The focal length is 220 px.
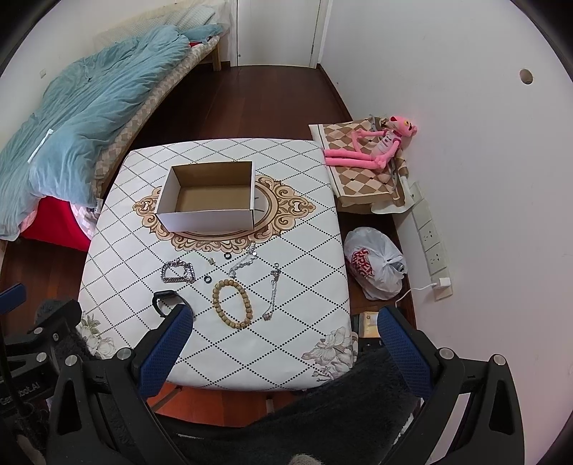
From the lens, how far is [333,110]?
57.10 inches

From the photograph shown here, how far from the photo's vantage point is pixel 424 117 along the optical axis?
0.595m

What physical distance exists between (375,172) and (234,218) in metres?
0.727

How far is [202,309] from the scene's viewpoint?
0.348m

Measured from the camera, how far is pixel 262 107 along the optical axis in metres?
1.381

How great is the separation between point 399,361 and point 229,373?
310 millimetres

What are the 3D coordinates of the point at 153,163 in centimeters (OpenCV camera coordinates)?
(-35.4, -21.5, 48.9)

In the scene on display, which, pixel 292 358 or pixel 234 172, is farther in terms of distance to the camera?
pixel 234 172

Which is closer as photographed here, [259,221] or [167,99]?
[259,221]

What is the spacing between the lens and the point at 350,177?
0.818 metres

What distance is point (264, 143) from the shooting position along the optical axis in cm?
53.9

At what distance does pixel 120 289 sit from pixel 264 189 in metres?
0.373

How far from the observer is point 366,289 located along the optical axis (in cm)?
77.9

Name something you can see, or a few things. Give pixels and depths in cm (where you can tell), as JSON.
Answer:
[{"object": "wooden bead bracelet", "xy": [232, 303]}, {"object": "chunky silver chain bracelet", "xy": [177, 272]}, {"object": "black band", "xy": [166, 302]}, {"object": "pink plush toy", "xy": [388, 143], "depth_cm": 74.1}, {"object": "empty open cardboard box", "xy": [210, 200], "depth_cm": 44.4}, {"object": "white plastic bag", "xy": [374, 263], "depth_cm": 70.4}]

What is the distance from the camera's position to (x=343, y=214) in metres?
0.975

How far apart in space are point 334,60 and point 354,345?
6.886ft

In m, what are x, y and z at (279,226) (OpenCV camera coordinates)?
(-0.010, -0.032, 0.432)

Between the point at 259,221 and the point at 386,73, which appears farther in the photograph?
the point at 386,73
